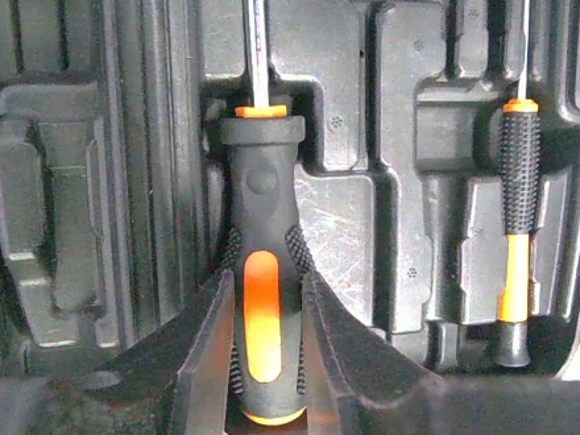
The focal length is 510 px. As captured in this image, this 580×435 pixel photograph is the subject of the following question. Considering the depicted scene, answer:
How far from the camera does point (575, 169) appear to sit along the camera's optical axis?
0.572 ft

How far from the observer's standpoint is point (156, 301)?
0.459ft

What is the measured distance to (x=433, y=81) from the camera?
0.159 m

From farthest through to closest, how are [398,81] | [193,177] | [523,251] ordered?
[523,251] → [398,81] → [193,177]

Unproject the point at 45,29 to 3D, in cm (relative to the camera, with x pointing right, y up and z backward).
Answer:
(-6.5, 5.0, -13.4)

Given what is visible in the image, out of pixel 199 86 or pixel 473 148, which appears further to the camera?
pixel 473 148

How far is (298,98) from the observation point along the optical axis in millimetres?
147

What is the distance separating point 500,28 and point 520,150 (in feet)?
0.132

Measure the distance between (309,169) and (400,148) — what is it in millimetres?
29

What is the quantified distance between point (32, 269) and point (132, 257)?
0.026m

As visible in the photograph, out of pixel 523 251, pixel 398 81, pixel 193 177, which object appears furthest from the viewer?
pixel 523 251

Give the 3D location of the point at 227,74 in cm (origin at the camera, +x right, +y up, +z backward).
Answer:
(-1.7, 3.8, -13.7)

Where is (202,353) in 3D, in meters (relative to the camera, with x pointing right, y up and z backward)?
(-0.015, -0.024, -0.089)

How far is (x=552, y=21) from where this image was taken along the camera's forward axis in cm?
16.6

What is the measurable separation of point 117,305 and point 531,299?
14.0 centimetres

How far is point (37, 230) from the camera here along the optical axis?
0.433ft

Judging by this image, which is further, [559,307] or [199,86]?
[559,307]

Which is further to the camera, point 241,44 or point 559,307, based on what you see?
point 559,307

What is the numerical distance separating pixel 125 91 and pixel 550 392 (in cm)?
11.9

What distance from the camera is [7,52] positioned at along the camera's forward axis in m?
0.132

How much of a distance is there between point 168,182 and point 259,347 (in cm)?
4.9

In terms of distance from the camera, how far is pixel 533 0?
16.5cm

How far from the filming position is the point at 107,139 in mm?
131
